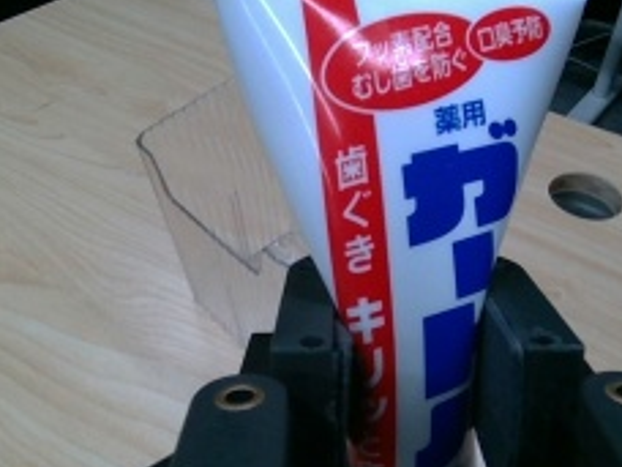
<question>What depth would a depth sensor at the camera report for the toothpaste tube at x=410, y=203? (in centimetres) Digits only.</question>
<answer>7.5</answer>
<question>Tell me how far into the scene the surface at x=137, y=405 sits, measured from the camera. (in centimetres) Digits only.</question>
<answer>29.0</answer>
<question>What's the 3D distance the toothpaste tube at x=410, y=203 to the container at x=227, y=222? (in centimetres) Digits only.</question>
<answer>26.9</answer>
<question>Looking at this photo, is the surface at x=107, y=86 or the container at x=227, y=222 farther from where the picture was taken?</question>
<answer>surface at x=107, y=86</answer>
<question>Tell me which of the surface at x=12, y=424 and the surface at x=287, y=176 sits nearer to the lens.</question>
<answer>surface at x=287, y=176</answer>
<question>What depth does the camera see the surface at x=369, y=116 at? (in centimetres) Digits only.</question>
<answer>7.2</answer>
